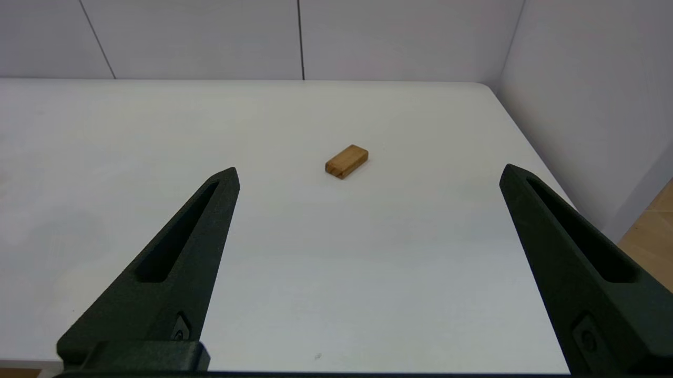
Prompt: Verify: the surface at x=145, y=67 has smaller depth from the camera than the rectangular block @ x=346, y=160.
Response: No

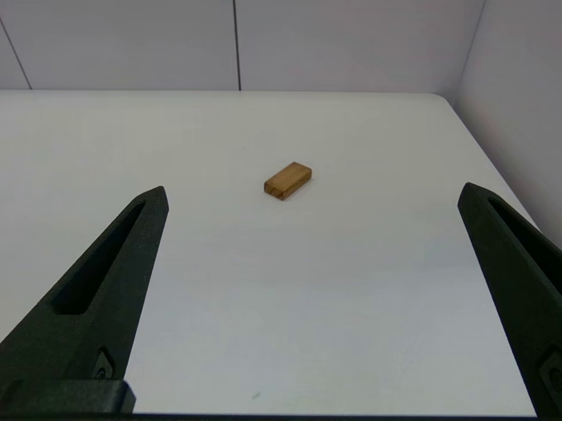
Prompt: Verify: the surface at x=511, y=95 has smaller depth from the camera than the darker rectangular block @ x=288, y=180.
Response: No

